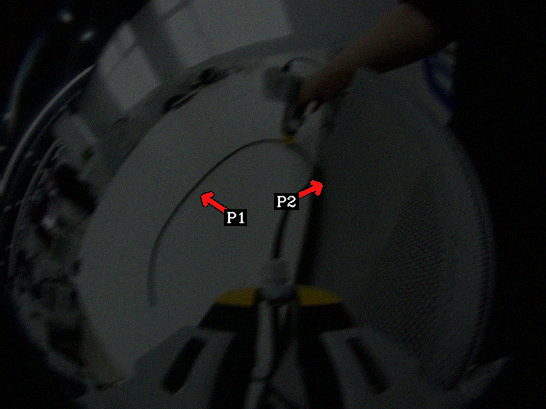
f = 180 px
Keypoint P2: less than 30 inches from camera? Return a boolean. true
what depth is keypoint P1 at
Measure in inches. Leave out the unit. 16.7
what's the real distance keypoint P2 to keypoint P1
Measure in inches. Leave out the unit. 11.0
